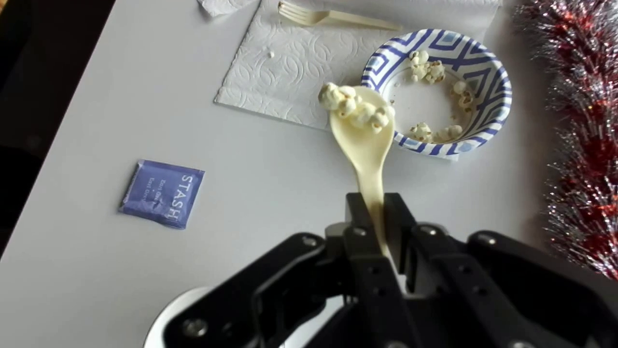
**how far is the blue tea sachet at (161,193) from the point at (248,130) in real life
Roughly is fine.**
11 cm

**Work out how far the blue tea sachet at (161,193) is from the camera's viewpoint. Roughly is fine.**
37 cm

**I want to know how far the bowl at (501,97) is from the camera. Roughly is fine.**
35 cm

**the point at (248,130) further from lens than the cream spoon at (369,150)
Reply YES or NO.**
YES

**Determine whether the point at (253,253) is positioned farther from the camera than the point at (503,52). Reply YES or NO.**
NO

